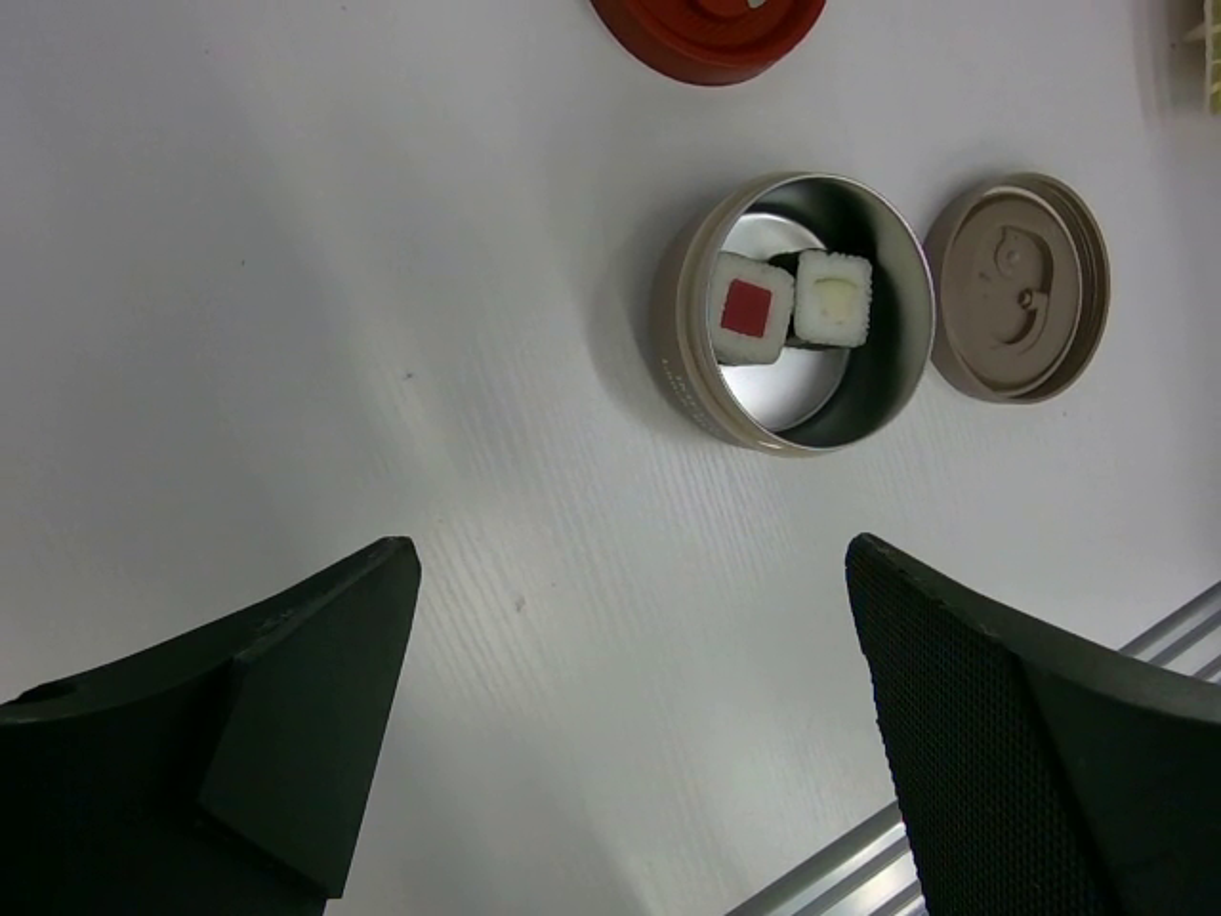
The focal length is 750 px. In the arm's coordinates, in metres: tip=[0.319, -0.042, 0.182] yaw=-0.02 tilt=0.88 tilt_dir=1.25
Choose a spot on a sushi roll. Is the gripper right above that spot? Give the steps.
Sushi roll: at (752, 291)
Spot straight below the gripper: (490, 489)
Gap right in the image ≈ 0.103 m
Gap up in the image ≈ 0.081 m
Image right, in the arm's axes = (cos(yaw), sin(yaw)) = (cos(-0.02), sin(-0.02)) = (1.000, -0.020)
Image up, in the arm's axes = (-sin(yaw), cos(yaw)) = (0.020, 1.000)
Move = gap right × image right + gap up × image up = 0.103 × (1.000, -0.020) + 0.081 × (0.020, 1.000) = (0.105, 0.079) m
Target = tip + move = (0.319, -0.042) + (0.105, 0.079) = (0.424, 0.037) m
Distance to move = √(0.105² + 0.079²) = 0.131 m
Lined up (within 0.02 m)? 0.131 ≥ 0.02, so no
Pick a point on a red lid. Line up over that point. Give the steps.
Red lid: at (706, 42)
Spot straight below the gripper: (490, 489)
Gap right in the image ≈ 0.088 m
Gap up in the image ≈ 0.185 m
Image right, in the arm's axes = (cos(yaw), sin(yaw)) = (cos(-0.02), sin(-0.02)) = (1.000, -0.020)
Image up, in the arm's axes = (-sin(yaw), cos(yaw)) = (0.020, 1.000)
Move = gap right × image right + gap up × image up = 0.088 × (1.000, -0.020) + 0.185 × (0.020, 1.000) = (0.092, 0.183) m
Target = tip + move = (0.319, -0.042) + (0.092, 0.183) = (0.411, 0.141) m
Distance to move = √(0.092² + 0.183²) = 0.205 m
Lined up already (within 0.02 m)? 0.205 ≥ 0.02, so no
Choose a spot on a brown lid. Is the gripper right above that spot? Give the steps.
Brown lid: at (1015, 247)
Spot straight below the gripper: (490, 489)
Gap right in the image ≈ 0.276 m
Gap up in the image ≈ 0.120 m
Image right, in the arm's axes = (cos(yaw), sin(yaw)) = (cos(-0.02), sin(-0.02)) = (1.000, -0.020)
Image up, in the arm's axes = (-sin(yaw), cos(yaw)) = (0.020, 1.000)
Move = gap right × image right + gap up × image up = 0.276 × (1.000, -0.020) + 0.120 × (0.020, 1.000) = (0.278, 0.114) m
Target = tip + move = (0.319, -0.042) + (0.278, 0.114) = (0.597, 0.072) m
Distance to move = √(0.278² + 0.114²) = 0.300 m
Lined up (within 0.02 m)? 0.300 ≥ 0.02, so no
